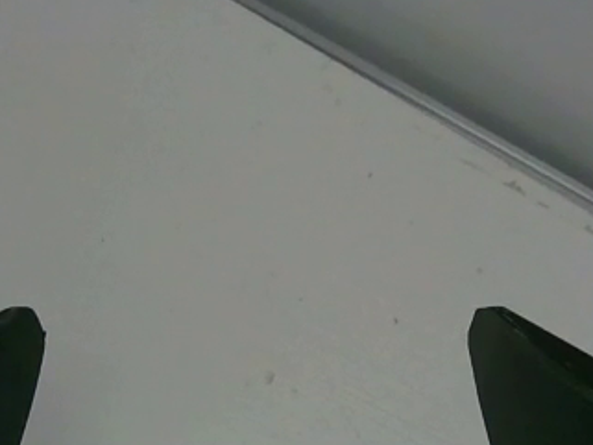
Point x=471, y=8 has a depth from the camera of 51 cm.
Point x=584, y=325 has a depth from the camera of 53 cm.
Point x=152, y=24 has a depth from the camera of 52 cm.
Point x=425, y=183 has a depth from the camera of 54 cm.
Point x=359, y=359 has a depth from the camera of 47 cm.
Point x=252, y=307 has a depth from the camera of 46 cm.
